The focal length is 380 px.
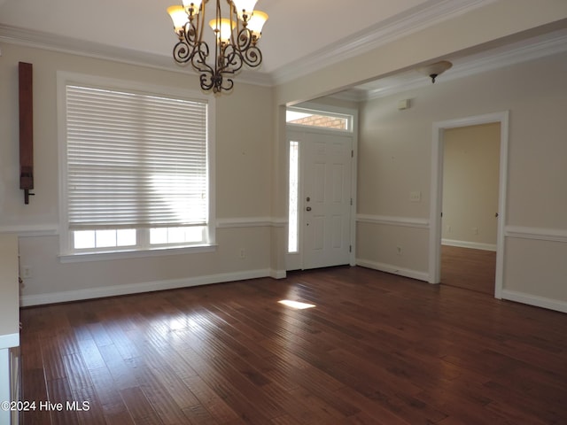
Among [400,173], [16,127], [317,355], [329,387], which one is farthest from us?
[400,173]

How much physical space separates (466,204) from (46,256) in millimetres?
7774

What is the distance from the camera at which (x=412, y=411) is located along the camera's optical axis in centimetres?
223

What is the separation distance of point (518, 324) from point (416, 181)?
2405mm

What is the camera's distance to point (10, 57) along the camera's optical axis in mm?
3760

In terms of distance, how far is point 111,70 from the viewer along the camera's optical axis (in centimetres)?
426

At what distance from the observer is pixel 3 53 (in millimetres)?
3732

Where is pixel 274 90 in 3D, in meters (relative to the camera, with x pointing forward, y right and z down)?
(5.39, -0.13, -1.71)

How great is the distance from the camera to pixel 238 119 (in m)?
5.14

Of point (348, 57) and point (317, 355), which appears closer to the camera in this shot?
point (317, 355)

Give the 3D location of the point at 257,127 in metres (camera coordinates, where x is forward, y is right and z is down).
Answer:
(5.32, -0.36, -1.18)

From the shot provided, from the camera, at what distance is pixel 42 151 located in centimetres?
393

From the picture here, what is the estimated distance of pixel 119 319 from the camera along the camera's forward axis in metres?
3.70

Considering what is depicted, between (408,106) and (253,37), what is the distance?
12.1 feet

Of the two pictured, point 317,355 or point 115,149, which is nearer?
point 317,355

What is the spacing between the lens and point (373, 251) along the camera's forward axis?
6188mm

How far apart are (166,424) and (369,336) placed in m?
1.89

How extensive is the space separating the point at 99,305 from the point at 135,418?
2.28 meters

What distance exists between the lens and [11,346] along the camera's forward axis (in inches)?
43.7

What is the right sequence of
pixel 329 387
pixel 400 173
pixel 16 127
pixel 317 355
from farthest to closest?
pixel 400 173, pixel 16 127, pixel 317 355, pixel 329 387

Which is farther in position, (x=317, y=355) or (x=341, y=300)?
(x=341, y=300)

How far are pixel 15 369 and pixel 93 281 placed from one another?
2.82m

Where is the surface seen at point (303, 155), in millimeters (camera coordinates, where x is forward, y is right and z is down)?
(5785, 300, -860)
